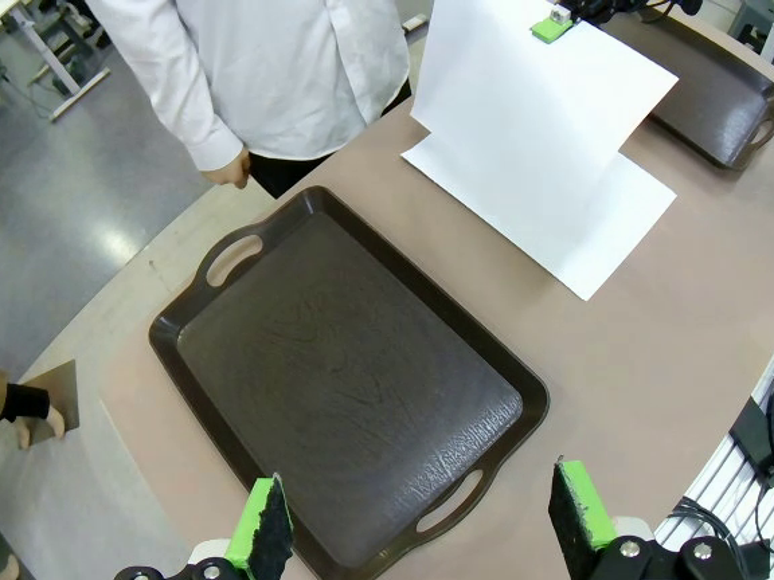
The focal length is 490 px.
(1) Can you tell how far the tray located at 328,368 is from the camera (centimeters)? No need to be exact.
Solution: 52 cm
(2) width of the tray located at 328,368 (centimeters)? No need to be exact.
Solution: 29 cm
